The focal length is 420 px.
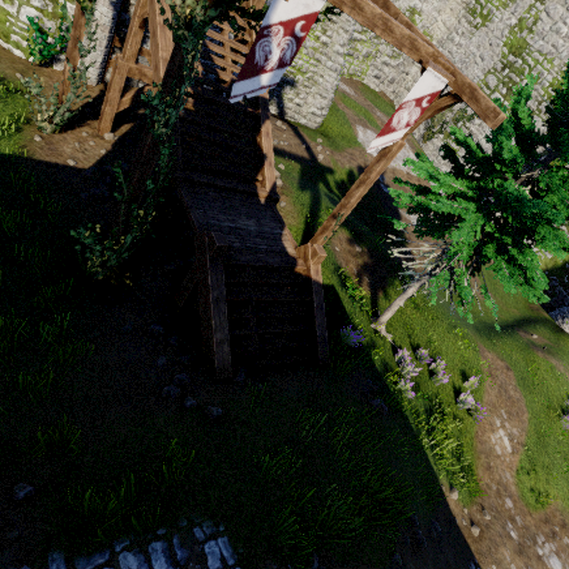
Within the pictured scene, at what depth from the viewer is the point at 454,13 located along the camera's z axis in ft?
110

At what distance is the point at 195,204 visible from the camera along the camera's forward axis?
10.5 meters

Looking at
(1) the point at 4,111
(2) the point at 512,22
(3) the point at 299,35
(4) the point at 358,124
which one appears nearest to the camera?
(3) the point at 299,35

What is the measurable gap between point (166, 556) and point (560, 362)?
68.6 feet

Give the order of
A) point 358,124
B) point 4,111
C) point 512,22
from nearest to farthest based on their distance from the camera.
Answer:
1. point 4,111
2. point 358,124
3. point 512,22

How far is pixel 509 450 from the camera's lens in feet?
46.0

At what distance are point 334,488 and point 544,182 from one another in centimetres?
888

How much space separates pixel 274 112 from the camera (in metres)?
23.0

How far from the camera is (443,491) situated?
1055 centimetres

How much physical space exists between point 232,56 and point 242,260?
6664mm

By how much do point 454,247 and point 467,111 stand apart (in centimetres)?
2517

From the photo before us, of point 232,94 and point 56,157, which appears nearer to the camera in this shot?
point 232,94

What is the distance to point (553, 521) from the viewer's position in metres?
13.5

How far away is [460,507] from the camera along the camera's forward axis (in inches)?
432

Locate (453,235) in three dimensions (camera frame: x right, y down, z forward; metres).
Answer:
(3.94, -1.11, 9.64)

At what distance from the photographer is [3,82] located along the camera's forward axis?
44.9ft

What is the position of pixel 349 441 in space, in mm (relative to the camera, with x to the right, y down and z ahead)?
(1380, 3362, 8590)

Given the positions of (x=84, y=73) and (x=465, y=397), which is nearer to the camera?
(x=84, y=73)

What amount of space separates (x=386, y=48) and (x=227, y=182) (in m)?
28.5

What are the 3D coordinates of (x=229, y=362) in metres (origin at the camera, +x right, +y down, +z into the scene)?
(-1.18, 1.69, 8.92)

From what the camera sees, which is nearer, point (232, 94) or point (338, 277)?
point (232, 94)

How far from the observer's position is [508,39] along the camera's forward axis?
30319 mm

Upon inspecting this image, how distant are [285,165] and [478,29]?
24456mm
